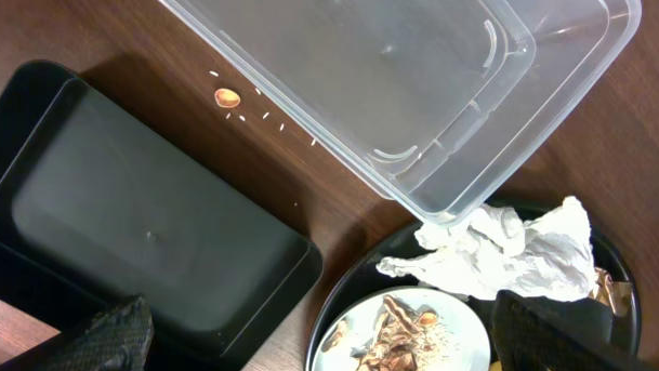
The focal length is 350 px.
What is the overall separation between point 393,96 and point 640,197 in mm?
288

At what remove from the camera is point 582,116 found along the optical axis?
338mm

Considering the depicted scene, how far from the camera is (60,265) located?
314 mm

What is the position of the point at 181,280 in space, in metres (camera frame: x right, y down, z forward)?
(-0.141, 0.090, 0.330)

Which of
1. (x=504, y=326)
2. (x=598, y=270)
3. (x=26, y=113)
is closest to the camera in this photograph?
(x=504, y=326)

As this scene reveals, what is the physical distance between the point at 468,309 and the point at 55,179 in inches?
15.61

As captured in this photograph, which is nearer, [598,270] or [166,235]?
[166,235]

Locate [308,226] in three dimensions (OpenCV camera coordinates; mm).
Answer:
(-20, 39, 333)

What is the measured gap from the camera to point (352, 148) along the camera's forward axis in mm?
318

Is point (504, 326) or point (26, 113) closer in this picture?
point (504, 326)

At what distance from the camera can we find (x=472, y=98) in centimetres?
31.8

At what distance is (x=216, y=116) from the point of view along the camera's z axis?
30.0cm

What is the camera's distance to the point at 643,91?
0.339m

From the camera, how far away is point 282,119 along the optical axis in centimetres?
30.7

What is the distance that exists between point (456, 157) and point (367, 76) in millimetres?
105

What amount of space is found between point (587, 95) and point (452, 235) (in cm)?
19.0

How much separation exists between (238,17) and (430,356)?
368mm

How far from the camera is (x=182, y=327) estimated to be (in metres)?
0.342

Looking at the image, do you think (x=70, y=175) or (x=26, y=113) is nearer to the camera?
(x=26, y=113)

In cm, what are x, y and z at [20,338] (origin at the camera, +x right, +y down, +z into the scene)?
(-29.6, 14.6, 32.9)

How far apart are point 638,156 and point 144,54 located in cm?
47.5

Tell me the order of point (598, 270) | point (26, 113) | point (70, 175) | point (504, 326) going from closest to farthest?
point (504, 326)
point (26, 113)
point (70, 175)
point (598, 270)

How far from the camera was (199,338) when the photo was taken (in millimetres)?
347
